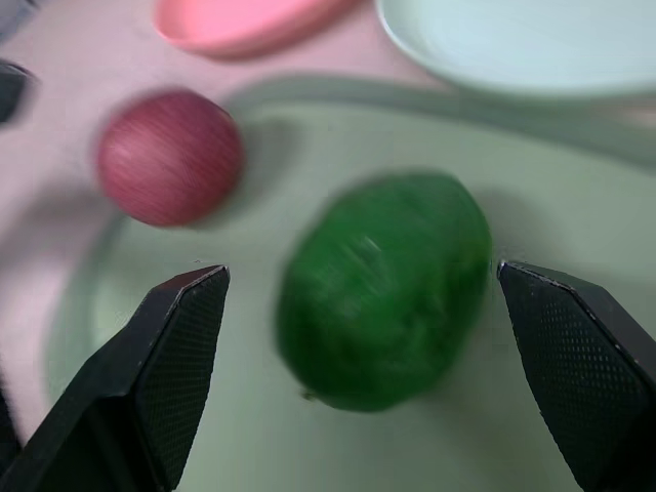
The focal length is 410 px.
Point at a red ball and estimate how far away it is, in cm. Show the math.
Position in the image: (169, 151)
Endpoints: (122, 208), (217, 106)
Apparent size = √((217 − 122)² + (208 − 106)²) = 139 px
Physical size ≈ 5.9 cm
Distance from the camera = focal length × physical size ÷ apparent size = 410 × 5.9 ÷ 139 = 17.4 cm
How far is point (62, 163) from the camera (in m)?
0.304
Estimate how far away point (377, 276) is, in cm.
9.7
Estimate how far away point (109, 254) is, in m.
0.219
